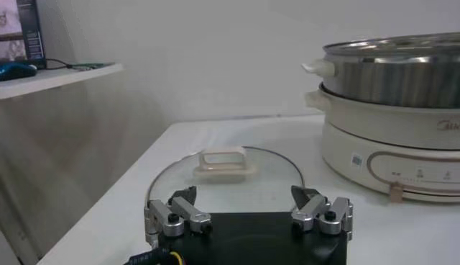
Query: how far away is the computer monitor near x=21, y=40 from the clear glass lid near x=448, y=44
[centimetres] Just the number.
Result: 98.6
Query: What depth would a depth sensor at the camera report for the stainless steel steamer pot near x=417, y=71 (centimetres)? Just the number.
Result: 28.5
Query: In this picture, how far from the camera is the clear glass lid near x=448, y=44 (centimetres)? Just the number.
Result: 26.4
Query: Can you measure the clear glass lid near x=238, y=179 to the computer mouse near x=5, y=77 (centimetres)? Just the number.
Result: 51.6
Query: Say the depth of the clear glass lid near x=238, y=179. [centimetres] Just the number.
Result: 44.9
